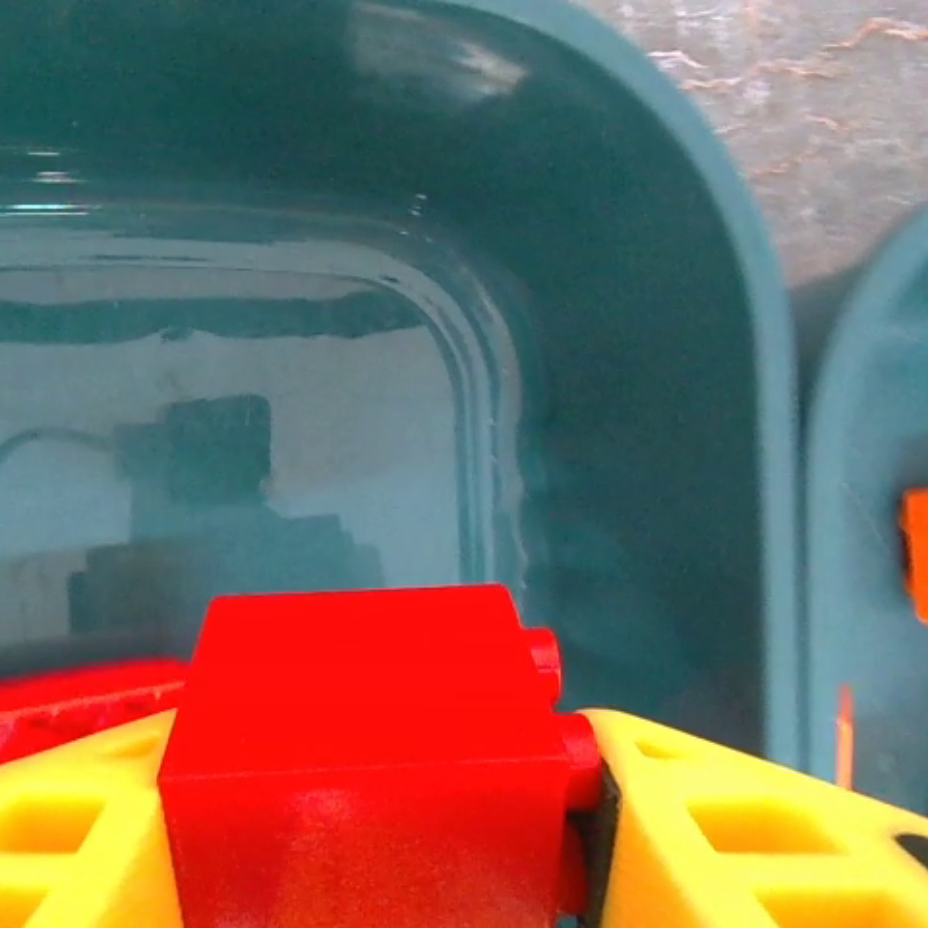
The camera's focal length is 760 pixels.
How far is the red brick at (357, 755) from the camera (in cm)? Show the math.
Actual size: about 4.3 cm
Opposite edges: (165, 755), (600, 755)
Size in the image = 600 - 165 = 435 px
Distance = focal length * actual size / size in the image = 760 * 4.3 / 435 = 7.5 cm
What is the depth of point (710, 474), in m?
0.11
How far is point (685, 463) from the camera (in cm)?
11.7
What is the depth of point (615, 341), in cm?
12.6
